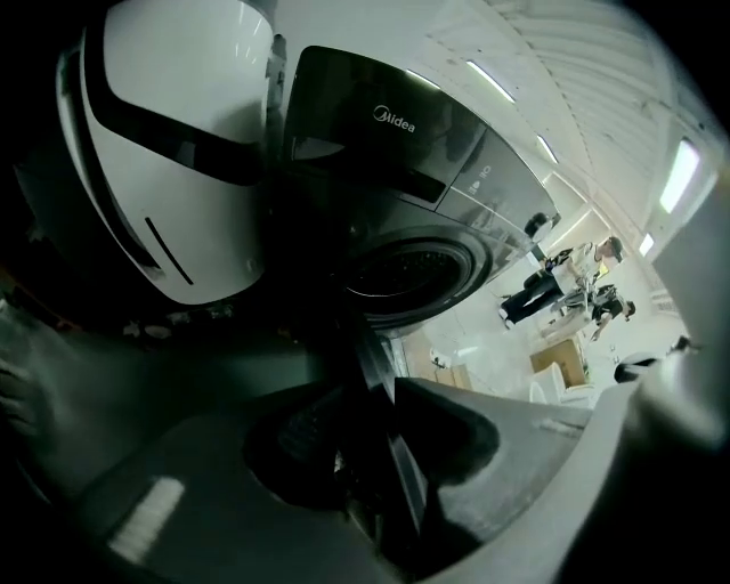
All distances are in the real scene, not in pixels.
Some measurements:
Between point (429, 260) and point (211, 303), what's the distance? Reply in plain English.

The real-world distance between point (429, 260) and point (211, 303) is approximately 774 millimeters.

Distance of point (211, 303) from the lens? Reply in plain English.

Relative to the camera, point (211, 303) sits at a depth of 523 millimeters.

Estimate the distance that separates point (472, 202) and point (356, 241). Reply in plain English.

Taking depth into account, point (472, 202) and point (356, 241) are 187 millimeters apart.

